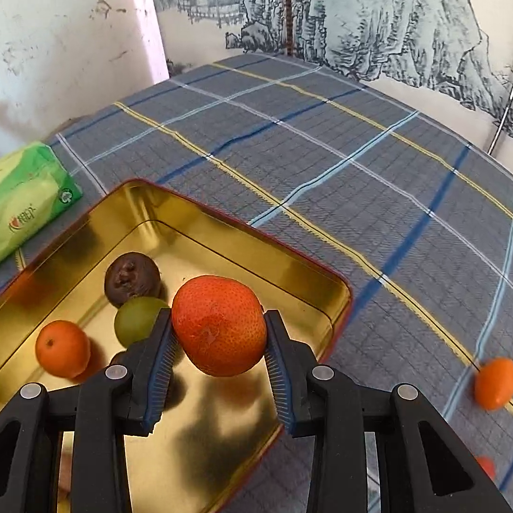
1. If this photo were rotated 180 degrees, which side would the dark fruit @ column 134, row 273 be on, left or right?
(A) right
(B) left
A
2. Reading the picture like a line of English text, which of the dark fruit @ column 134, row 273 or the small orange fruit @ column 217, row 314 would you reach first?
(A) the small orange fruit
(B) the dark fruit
B
